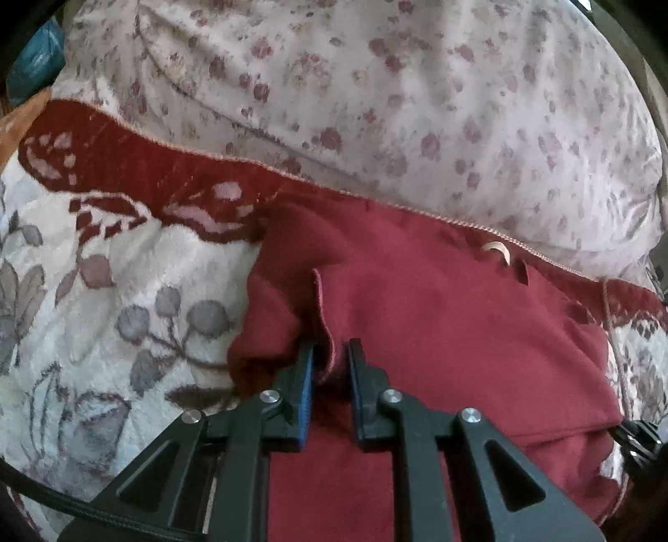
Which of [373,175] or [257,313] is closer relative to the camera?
[257,313]

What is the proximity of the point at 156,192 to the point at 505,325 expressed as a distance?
343 mm

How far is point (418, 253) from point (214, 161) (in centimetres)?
24.0

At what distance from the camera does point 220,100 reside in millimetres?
219

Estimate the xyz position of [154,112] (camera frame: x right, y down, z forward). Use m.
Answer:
(-0.225, -0.213, 0.216)

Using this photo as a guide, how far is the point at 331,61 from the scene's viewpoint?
206mm

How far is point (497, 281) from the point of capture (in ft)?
0.67

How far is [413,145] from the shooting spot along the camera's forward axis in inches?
9.66

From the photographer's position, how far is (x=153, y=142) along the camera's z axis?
0.753 ft

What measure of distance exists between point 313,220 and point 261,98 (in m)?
0.18

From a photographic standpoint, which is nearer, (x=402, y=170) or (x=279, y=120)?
(x=279, y=120)

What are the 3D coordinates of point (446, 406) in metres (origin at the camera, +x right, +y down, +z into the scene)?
(0.060, 0.066, 0.111)

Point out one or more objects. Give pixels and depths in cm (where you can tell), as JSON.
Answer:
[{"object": "pink floral quilt", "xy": [397, 96], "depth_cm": 22.0}, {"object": "dark red garment", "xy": [439, 316], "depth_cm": 14.8}, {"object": "floral blanket", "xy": [104, 292]}]

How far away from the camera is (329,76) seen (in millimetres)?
213

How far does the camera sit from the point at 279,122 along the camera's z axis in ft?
0.78

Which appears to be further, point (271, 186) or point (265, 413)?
point (271, 186)

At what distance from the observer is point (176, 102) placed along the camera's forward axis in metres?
0.21

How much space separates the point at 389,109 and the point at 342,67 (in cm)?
7.1
